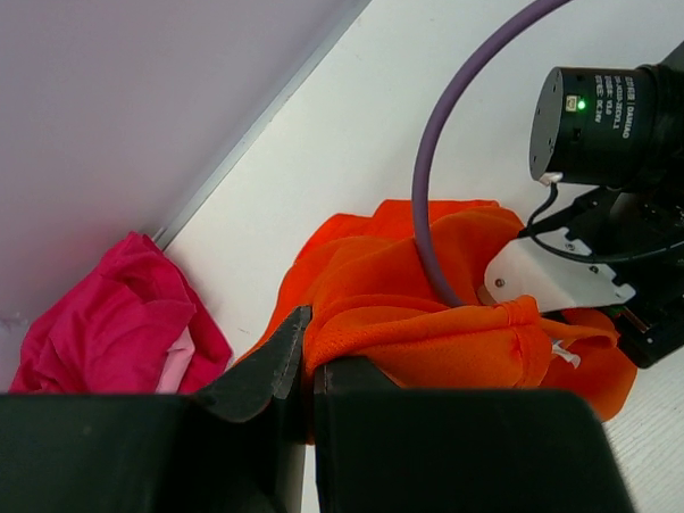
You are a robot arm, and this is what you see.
### Give me the range from the camera to the spot at pixel (264, 365). Answer in meters. Digits only.
0.093

### How far do you reckon the spot at pixel (397, 133) is from the spot at pixel (57, 265) (meters)? Digits only.
0.493

### What's the range from the camera to the spot at pixel (57, 265) (meters)? Digits only.
0.600

